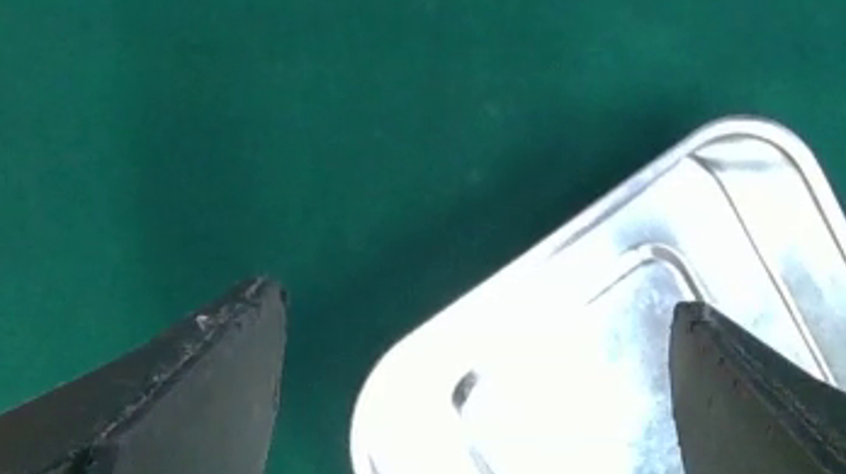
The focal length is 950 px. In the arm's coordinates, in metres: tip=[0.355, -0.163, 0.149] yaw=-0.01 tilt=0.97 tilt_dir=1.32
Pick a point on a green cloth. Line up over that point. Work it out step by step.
Green cloth: pixel (258, 47)
Going straight down, the gripper lands at: (327, 281)
Gap right in the picture ~ -0.023 m
Gap up in the picture ~ 0.066 m
Picture right, in the arm's axes = (cos(yaw), sin(yaw)) = (cos(-0.01), sin(-0.01)) = (1.000, -0.010)
Picture up, in the arm's axes = (-sin(yaw), cos(yaw)) = (0.010, 1.000)
Move = gap right * picture right + gap up * picture up = -0.023 * (1.000, -0.010) + 0.066 * (0.010, 1.000) = (-0.022, 0.066) m
New position = tip + move = (0.355, -0.163) + (-0.022, 0.066) = (0.333, -0.097) m
Distance to move = sqrt((-0.022)**2 + 0.066**2) = 0.070 m
Lined up before the move (within 0.02 m)? 0.070 >= 0.02, so no
